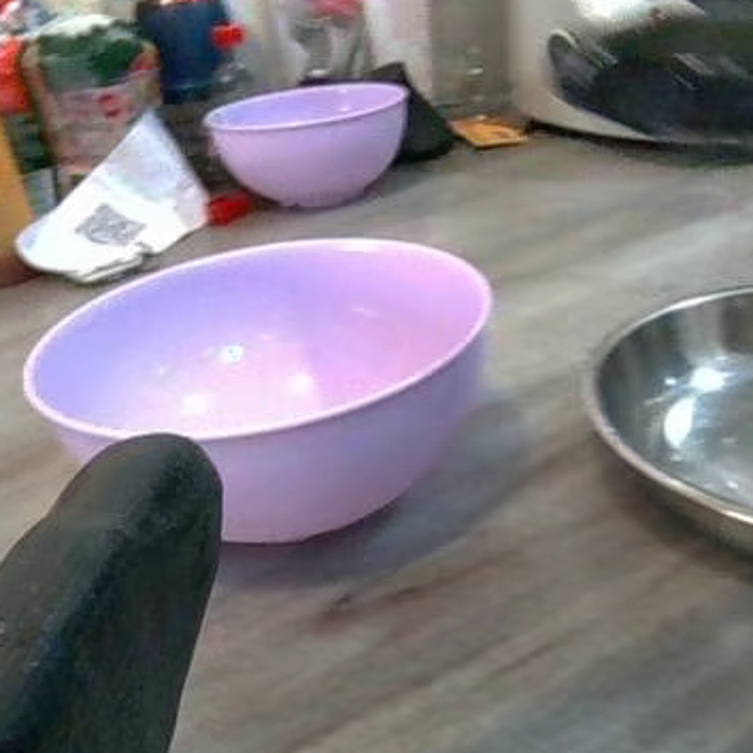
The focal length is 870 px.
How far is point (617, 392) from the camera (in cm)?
28.4
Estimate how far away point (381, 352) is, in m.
0.32
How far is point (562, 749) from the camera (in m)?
0.20
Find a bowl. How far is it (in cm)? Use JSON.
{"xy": [315, 360], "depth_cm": 32.9}
